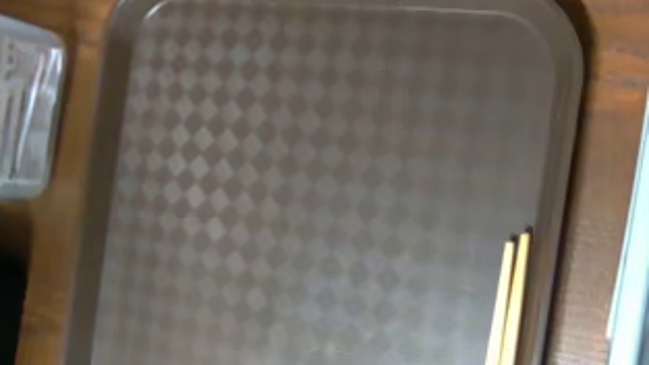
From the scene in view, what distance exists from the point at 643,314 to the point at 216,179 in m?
0.269

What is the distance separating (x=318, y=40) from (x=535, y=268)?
176mm

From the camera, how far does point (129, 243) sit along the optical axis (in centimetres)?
44.7

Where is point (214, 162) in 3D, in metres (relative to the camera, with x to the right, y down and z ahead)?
(-0.065, -0.012, 0.418)

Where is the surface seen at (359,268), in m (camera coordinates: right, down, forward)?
(0.020, 0.047, 0.369)

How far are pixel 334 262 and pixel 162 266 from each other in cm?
12.0

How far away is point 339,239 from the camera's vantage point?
376 mm

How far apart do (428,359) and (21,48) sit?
315 millimetres

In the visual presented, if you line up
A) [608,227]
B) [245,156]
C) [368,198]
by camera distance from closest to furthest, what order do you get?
1. [608,227]
2. [368,198]
3. [245,156]

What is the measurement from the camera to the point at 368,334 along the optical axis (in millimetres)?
365

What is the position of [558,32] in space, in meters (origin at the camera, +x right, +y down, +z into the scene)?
(0.115, -0.074, 0.320)

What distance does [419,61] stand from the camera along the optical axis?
14.08 inches

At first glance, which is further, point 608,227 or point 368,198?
point 368,198

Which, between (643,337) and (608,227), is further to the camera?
(608,227)

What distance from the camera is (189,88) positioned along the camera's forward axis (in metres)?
0.430

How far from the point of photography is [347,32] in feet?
1.244

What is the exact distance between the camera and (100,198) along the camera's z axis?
0.459m

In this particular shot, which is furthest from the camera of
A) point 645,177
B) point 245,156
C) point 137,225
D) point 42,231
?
point 42,231

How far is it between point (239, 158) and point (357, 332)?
0.410 feet

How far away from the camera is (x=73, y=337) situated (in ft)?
1.505

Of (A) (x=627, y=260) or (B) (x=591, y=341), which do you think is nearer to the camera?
(A) (x=627, y=260)

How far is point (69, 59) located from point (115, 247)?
13.4 cm

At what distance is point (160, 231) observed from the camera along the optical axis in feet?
1.428
